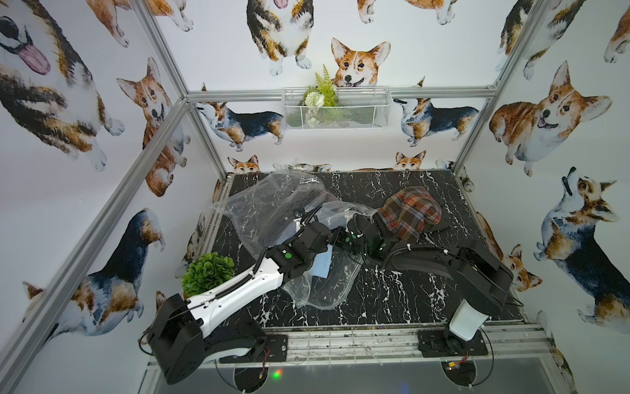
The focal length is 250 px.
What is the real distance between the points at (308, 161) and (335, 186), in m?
0.195
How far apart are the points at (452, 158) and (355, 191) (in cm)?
52.3
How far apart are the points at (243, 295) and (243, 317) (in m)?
0.420
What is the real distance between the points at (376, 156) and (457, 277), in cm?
80.9
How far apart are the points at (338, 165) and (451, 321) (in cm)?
83.0
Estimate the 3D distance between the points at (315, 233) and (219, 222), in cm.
66.8
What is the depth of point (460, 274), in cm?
46.2
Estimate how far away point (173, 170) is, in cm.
86.6
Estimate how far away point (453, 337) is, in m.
0.661
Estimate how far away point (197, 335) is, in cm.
39.3
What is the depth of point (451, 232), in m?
1.024
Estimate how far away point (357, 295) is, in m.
0.863
